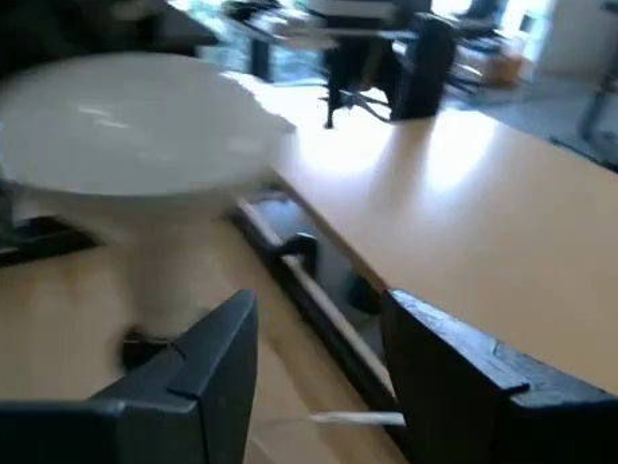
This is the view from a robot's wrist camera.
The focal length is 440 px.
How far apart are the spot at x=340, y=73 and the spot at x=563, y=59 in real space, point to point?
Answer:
279.1 cm
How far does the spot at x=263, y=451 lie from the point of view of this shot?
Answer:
37.2 cm
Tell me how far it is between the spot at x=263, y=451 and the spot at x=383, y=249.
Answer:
36.9 cm
